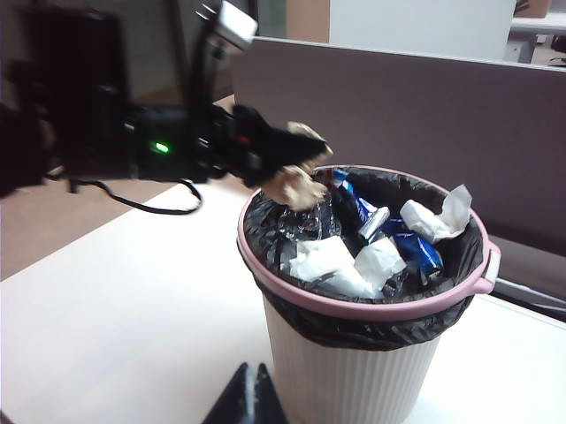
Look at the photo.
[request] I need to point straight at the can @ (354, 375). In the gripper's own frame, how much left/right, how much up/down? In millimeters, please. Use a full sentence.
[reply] The alignment correction needed for the can @ (354, 375) in gripper coordinates is 69 mm to the right and 258 mm down.
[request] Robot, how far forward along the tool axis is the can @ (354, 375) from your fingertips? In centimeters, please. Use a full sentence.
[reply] Projected onto the approach axis, the distance from the fingertips to the can @ (354, 375) comes to 18.8 cm.
